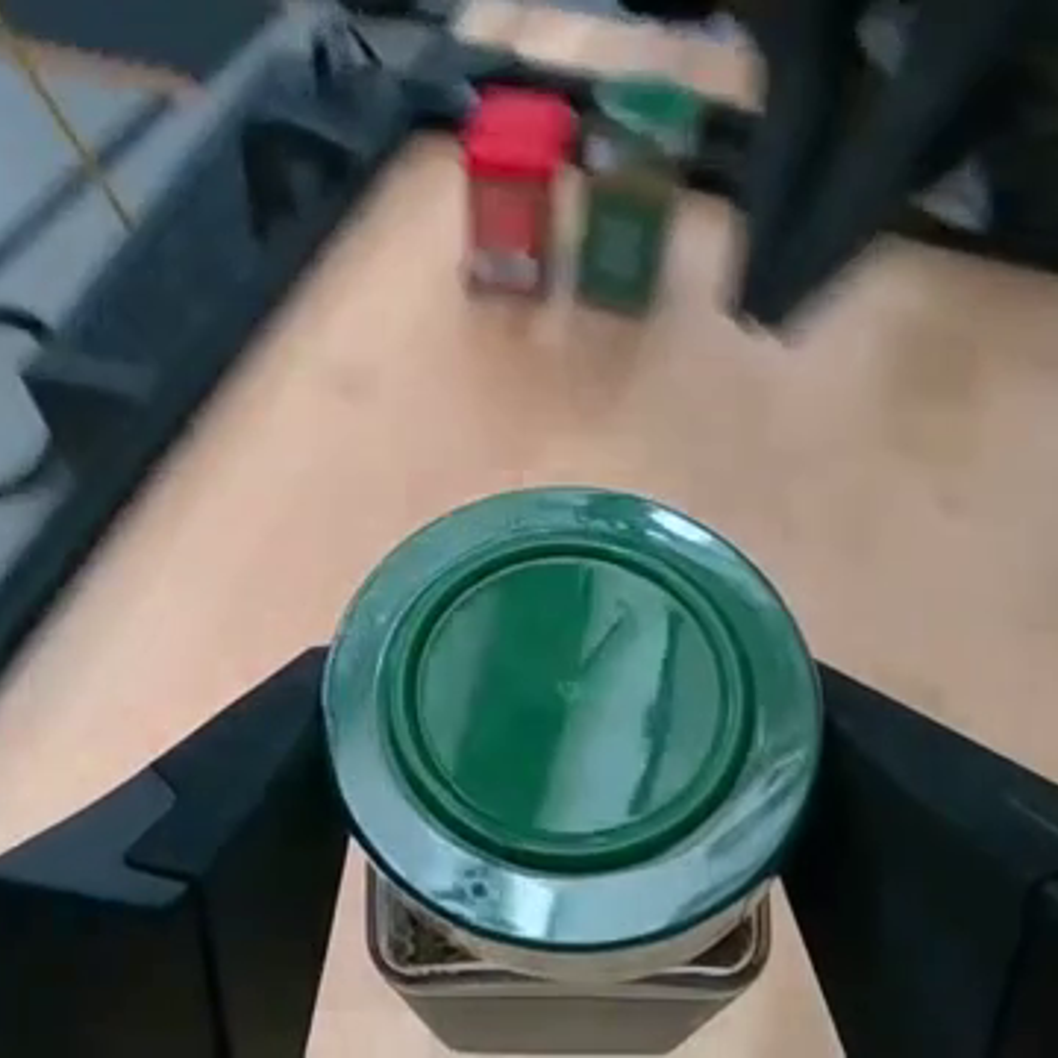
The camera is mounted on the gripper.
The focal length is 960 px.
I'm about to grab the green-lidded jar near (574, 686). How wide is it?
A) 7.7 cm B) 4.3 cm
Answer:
B)
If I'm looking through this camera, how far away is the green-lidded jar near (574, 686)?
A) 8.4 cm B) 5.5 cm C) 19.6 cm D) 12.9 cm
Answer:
A)
